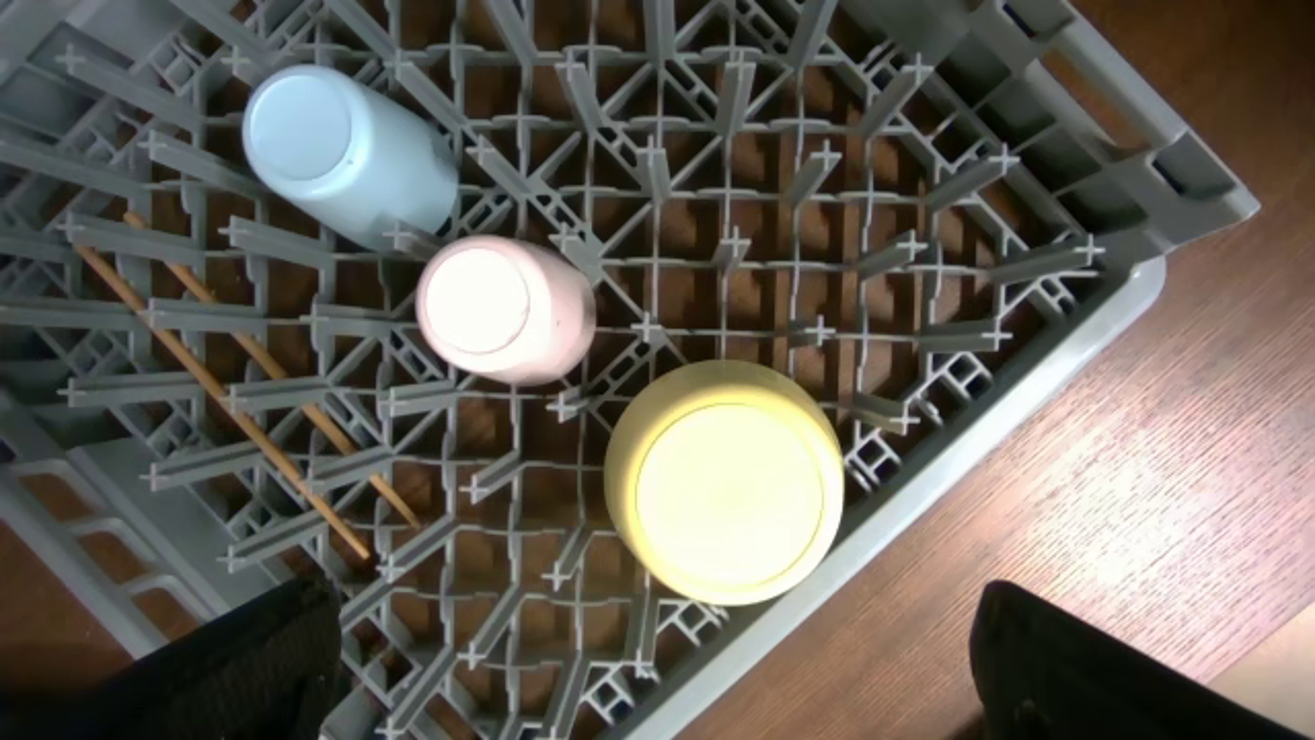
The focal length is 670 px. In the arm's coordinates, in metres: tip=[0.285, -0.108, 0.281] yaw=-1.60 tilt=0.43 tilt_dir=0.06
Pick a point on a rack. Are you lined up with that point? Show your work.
Rack: pixel (1030, 245)
Spot straight below the gripper: (671, 446)
Gap right in the image ≈ 0.198 m
Gap up in the image ≈ 0.105 m
Image right, in the arm's axes = (cos(yaw), sin(yaw)) = (cos(-1.60), sin(-1.60)) = (-0.029, -1.000)
Image up, in the arm's axes = (-sin(yaw), cos(yaw)) = (1.000, -0.029)
Move = gap right × image right + gap up × image up = 0.198 × (-0.029, -1.000) + 0.105 × (1.000, -0.029) = (0.099, -0.201) m
New position = tip + move = (0.285, -0.108) + (0.099, -0.201) = (0.384, -0.309) m
Length of the move = √(0.099² + (-0.201)²) = 0.224 m
Lined up (within 0.02 m)? 0.224 ≥ 0.02, so no
